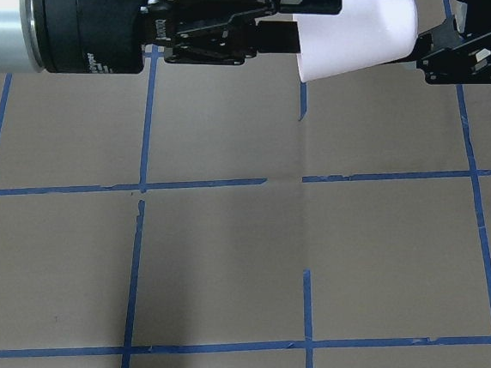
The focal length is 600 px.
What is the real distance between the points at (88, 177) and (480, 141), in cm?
59.1
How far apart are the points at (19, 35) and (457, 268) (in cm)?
64.4
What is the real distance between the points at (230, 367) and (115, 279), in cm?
20.7
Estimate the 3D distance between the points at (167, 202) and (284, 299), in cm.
22.8
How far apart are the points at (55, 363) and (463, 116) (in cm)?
67.8
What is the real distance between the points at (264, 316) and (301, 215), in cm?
15.4
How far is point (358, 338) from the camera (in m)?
0.783
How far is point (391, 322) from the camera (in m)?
0.793
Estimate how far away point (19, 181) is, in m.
0.907
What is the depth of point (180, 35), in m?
0.361
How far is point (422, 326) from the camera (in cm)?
78.7
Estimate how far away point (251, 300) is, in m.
0.810
